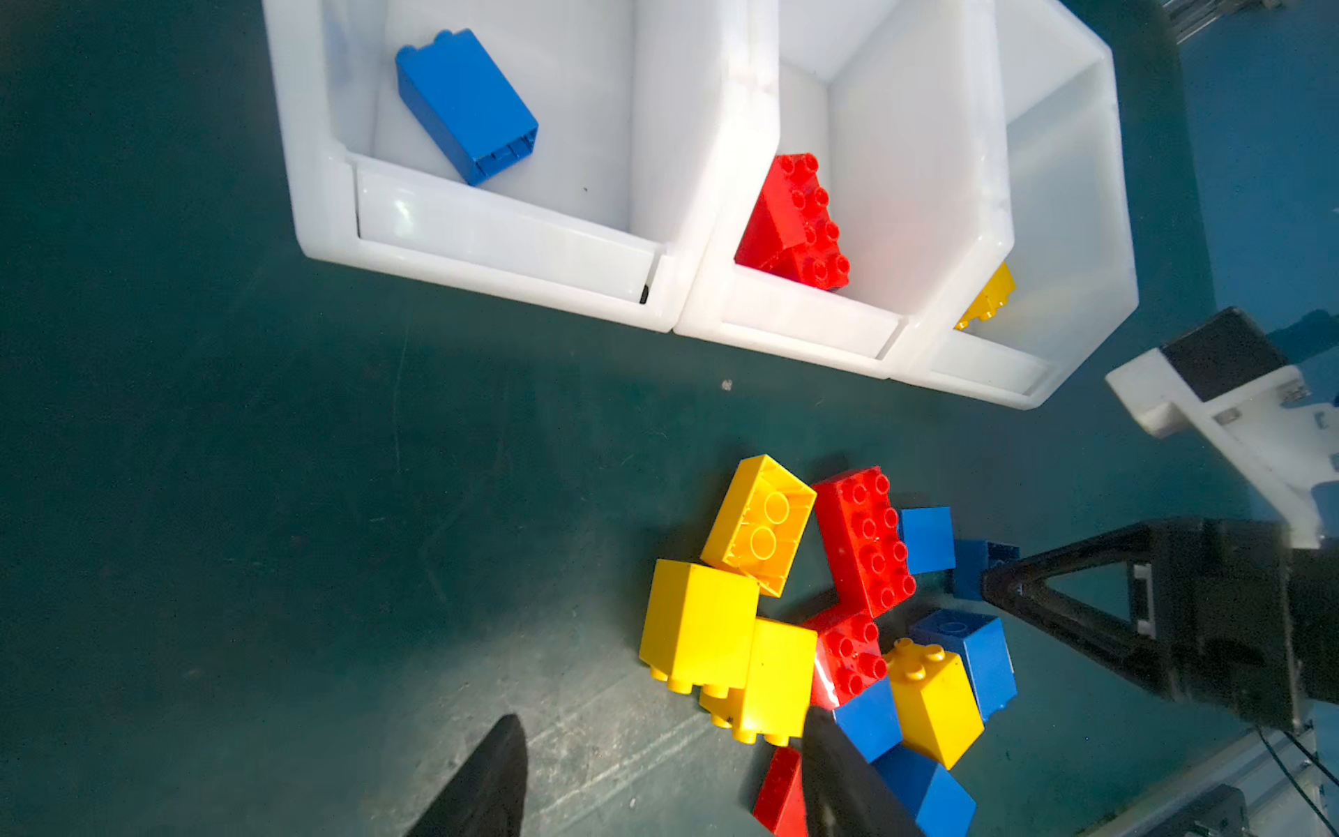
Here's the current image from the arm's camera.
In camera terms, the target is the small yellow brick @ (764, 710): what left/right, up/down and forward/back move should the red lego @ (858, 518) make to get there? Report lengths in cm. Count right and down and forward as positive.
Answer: -5, 6, -5
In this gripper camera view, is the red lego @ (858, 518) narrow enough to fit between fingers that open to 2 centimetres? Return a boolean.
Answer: false
